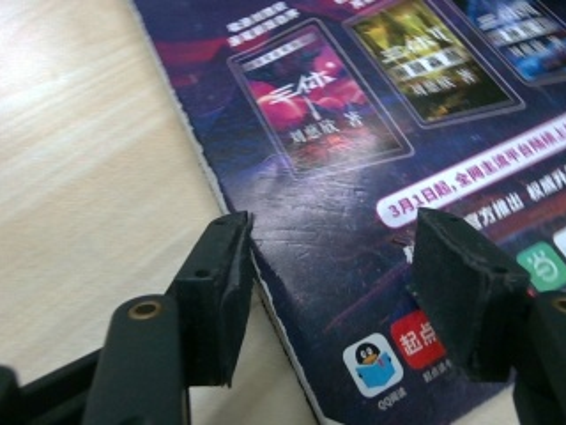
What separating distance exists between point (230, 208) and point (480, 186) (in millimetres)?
70

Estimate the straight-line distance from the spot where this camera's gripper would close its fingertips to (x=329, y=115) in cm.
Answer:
3.9

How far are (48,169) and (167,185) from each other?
1.57 inches

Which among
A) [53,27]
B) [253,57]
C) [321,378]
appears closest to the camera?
[321,378]

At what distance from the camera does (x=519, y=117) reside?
0.120 meters

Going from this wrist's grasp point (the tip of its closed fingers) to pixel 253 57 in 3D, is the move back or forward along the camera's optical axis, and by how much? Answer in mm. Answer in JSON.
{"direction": "forward", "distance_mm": 23}

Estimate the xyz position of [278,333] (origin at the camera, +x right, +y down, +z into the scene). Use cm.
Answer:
(-0.1, 3.0, 9.4)

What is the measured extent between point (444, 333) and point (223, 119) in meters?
0.086

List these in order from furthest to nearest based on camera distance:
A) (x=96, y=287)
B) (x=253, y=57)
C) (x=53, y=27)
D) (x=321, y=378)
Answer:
(x=53, y=27) → (x=253, y=57) → (x=96, y=287) → (x=321, y=378)

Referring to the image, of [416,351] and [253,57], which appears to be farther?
[253,57]

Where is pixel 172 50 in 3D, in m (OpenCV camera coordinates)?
(-0.040, -0.058, 0.140)

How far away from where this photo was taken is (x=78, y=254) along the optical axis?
11.8 centimetres

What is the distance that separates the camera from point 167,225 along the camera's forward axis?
4.80 inches

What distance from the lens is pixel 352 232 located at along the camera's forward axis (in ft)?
0.327

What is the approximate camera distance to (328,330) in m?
0.090

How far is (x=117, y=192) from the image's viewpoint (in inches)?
5.00

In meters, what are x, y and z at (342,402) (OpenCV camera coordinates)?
(0.013, 0.042, 0.084)

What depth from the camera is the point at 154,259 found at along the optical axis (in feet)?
0.385

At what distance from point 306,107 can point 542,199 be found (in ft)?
0.243

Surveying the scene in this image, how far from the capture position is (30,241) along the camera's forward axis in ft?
0.393

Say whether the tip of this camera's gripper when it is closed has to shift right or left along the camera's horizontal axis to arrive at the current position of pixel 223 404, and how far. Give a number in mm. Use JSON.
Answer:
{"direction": "left", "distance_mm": 31}

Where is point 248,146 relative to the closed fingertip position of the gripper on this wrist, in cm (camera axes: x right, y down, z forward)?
(-2.6, -2.7, 0.2)

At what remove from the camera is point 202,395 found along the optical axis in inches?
3.98

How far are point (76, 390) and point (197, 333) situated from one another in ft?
0.066

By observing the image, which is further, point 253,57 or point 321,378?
point 253,57

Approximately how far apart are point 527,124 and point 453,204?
0.145 feet
